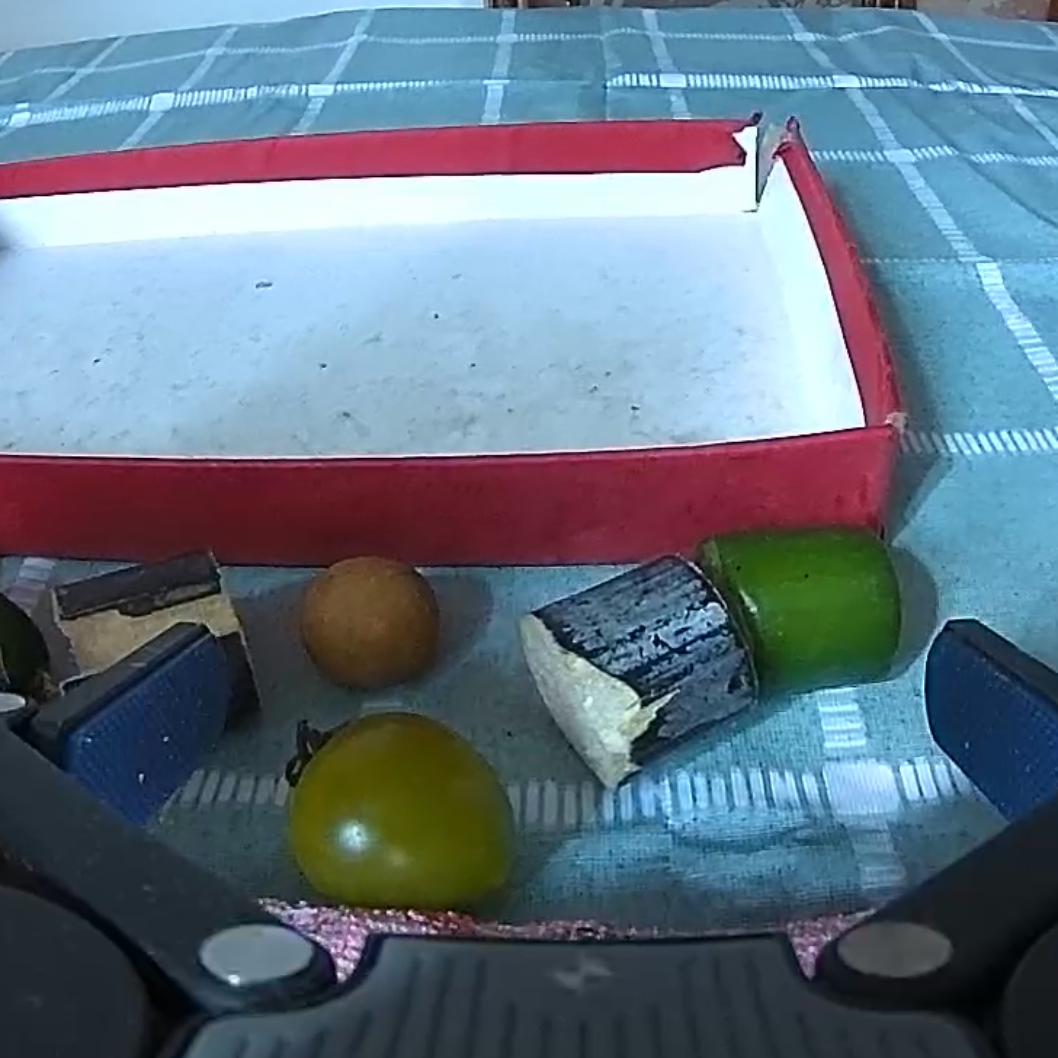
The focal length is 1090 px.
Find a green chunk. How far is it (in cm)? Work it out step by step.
Location: (818, 602)
Opposite edges: (791, 531), (816, 688)
Apparent span = sqrt((816 - 791)^2 + (688 - 531)^2) = 159 px
Real span ≈ 3.0 cm
Depth = focal length * real span / apparent span = 1090 * 3.0 / 159 = 20.6 cm
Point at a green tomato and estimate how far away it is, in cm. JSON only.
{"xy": [398, 818], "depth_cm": 15.1}
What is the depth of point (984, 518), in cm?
24.7
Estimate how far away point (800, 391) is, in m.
0.29
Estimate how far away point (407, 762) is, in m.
0.16
